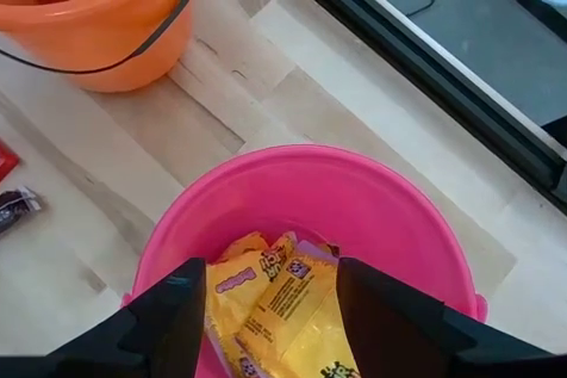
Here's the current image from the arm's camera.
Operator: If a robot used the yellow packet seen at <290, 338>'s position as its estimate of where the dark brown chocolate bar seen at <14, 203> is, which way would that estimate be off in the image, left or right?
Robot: right
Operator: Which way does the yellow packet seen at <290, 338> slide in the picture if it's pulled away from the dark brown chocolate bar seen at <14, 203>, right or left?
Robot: right
